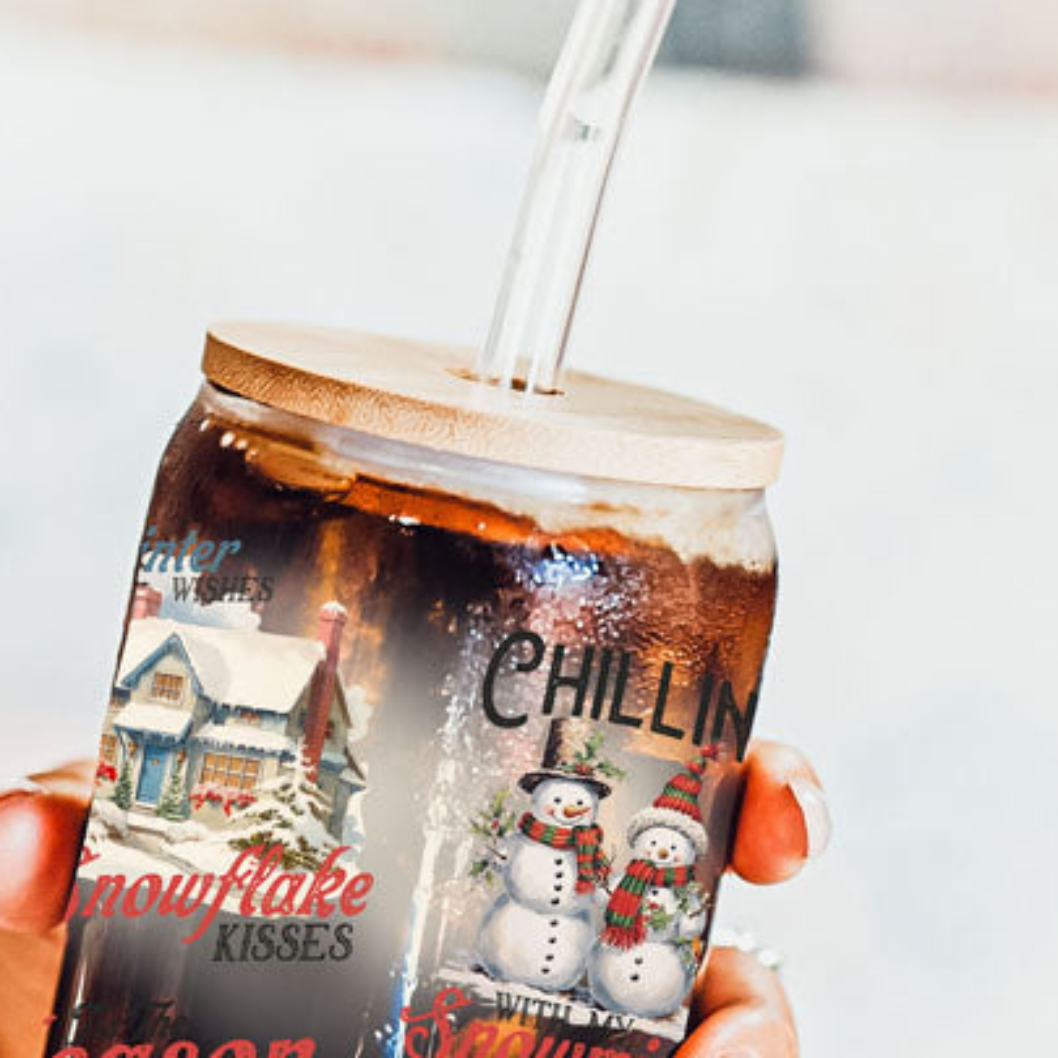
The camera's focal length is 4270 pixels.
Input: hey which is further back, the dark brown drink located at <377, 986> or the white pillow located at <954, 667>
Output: the white pillow
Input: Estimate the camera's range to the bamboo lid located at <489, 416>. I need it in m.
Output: 0.465 meters
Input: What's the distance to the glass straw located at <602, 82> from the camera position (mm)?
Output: 497 millimeters
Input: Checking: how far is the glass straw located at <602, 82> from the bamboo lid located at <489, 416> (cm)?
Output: 5.4 centimeters
